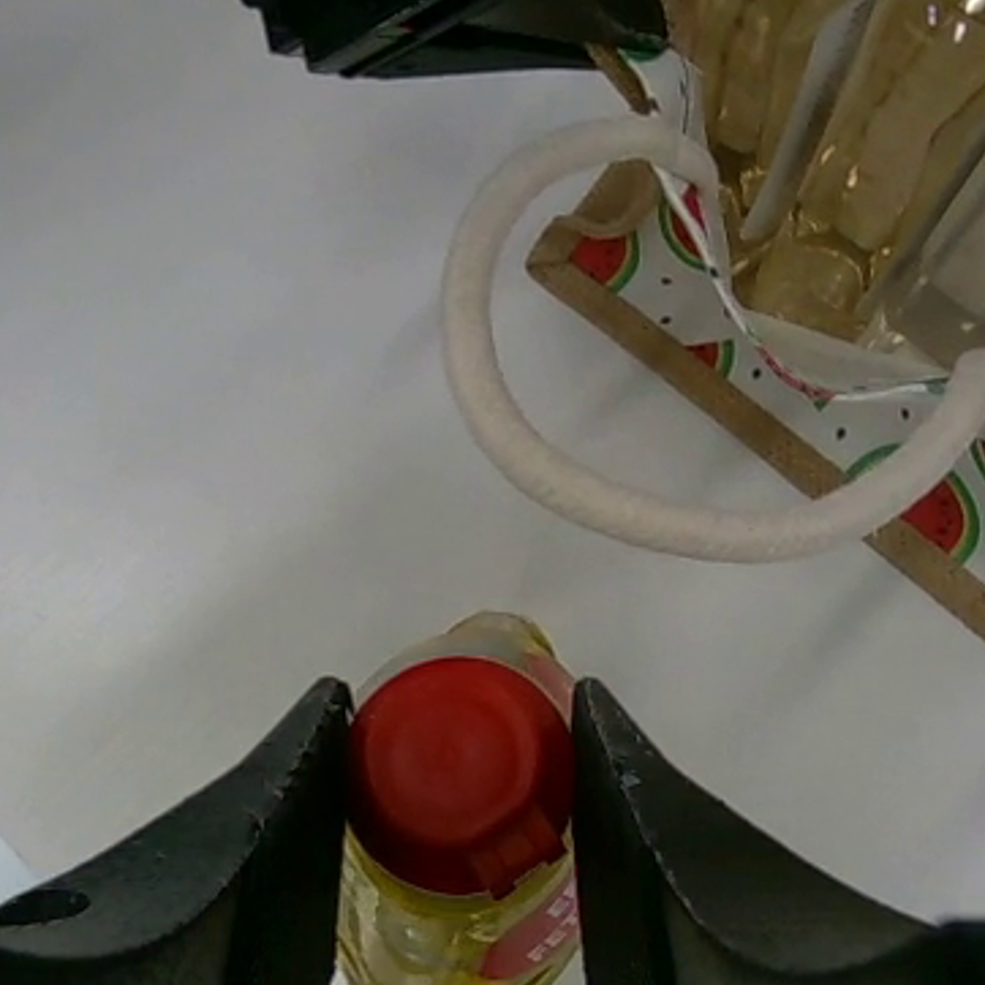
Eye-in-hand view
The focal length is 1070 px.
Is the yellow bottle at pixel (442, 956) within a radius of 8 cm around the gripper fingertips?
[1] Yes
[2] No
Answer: 1
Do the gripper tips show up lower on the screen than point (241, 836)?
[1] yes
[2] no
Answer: 2
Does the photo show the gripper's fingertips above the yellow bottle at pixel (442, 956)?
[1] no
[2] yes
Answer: 2
